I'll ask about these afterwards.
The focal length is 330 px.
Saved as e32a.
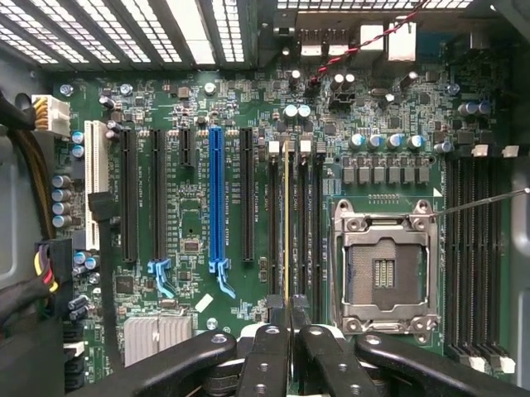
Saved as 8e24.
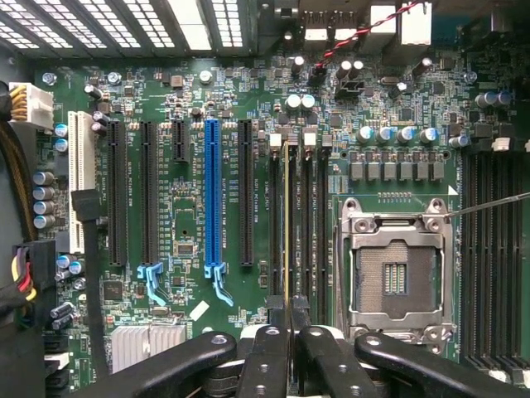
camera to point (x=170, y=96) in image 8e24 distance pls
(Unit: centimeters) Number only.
20.8
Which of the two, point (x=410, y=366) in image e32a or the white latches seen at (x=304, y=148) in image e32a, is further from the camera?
white latches seen at (x=304, y=148) in image e32a
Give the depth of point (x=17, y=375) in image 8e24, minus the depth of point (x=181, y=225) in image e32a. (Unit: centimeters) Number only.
-6.1
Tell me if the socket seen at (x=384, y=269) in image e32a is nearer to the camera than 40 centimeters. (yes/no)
Yes.
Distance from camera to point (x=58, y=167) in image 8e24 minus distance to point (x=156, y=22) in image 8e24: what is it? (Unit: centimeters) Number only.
3.7
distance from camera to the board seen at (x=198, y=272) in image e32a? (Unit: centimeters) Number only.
22.9
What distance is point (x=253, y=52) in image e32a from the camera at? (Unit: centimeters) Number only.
20.2
